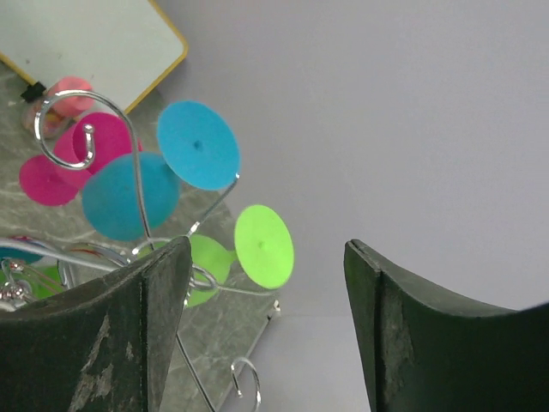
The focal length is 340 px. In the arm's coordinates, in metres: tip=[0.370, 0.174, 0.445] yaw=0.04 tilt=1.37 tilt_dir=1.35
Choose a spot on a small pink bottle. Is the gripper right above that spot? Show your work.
Small pink bottle: at (69, 107)
Going straight down, the gripper lands: left of the picture
Gap right in the picture ≈ -0.005 m (measured in the arm's xy plane; from this camera angle, the point appears right of the landing spot)
Gap up in the picture ≈ 0.213 m
Picture right, in the arm's axes = (cos(yaw), sin(yaw)) = (cos(0.04), sin(0.04)) = (0.999, 0.040)
Picture up, in the arm's axes = (-sin(yaw), cos(yaw)) = (-0.040, 0.999)
Move = gap right × picture right + gap up × picture up = -0.005 × (0.999, 0.040) + 0.213 × (-0.040, 0.999) = (-0.014, 0.213) m
Target = tip + move = (0.370, 0.174) + (-0.014, 0.213) = (0.356, 0.387) m
Length of the move = √((-0.014)² + 0.213²) = 0.213 m
Lined up (within 0.02 m)? 0.213 ≥ 0.02, so no
